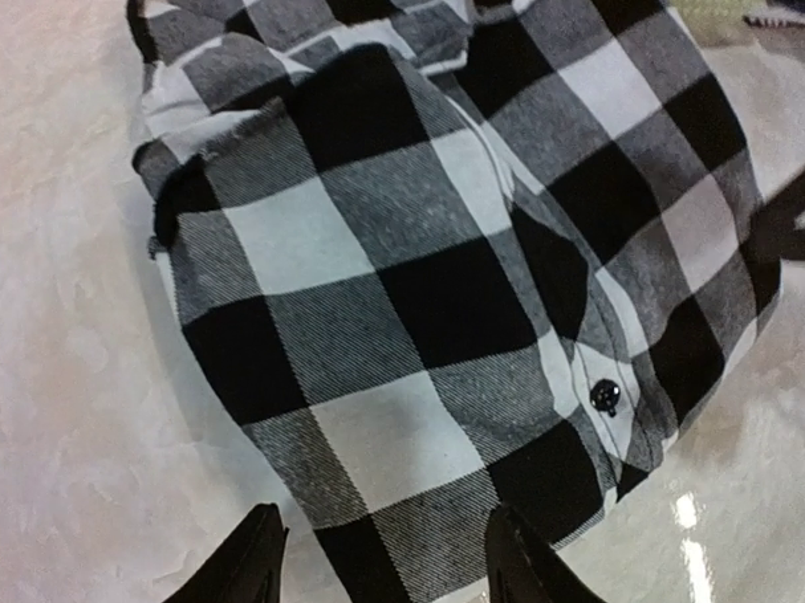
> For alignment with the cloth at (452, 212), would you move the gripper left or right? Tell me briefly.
Right, I think.
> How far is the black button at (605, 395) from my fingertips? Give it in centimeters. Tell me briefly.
roughly 10.7 cm
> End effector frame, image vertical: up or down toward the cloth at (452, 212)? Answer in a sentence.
The answer is up.
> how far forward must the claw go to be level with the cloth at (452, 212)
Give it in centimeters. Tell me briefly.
Looks like 8.2 cm.
